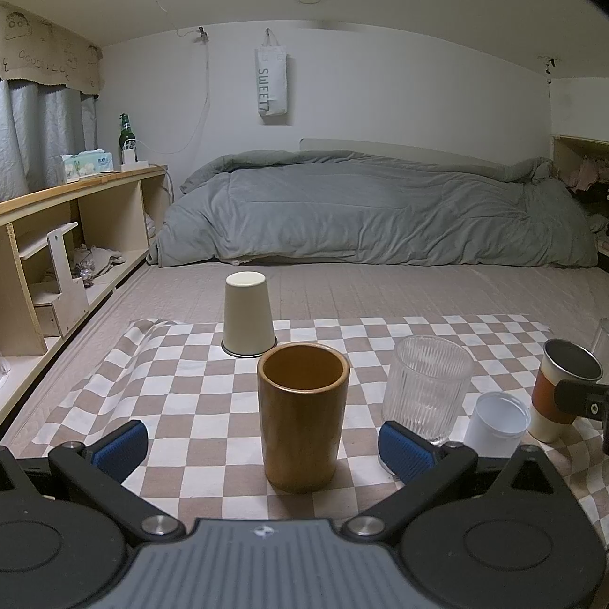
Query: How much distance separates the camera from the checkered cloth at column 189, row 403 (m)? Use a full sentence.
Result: The distance between the lens and the checkered cloth at column 189, row 403 is 0.412 m.
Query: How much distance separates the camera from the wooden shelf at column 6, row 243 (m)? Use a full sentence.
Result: The distance between the lens and the wooden shelf at column 6, row 243 is 0.448 m.
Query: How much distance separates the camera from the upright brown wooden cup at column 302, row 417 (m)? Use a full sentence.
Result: The distance between the lens and the upright brown wooden cup at column 302, row 417 is 0.250 m.
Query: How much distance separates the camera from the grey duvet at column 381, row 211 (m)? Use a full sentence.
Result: The distance between the lens and the grey duvet at column 381, row 211 is 1.084 m.
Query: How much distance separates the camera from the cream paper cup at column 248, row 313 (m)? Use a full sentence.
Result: The distance between the lens and the cream paper cup at column 248, row 313 is 0.480 m.
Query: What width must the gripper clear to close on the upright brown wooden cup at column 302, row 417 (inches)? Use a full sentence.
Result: The upright brown wooden cup at column 302, row 417 is roughly 2.6 in across.
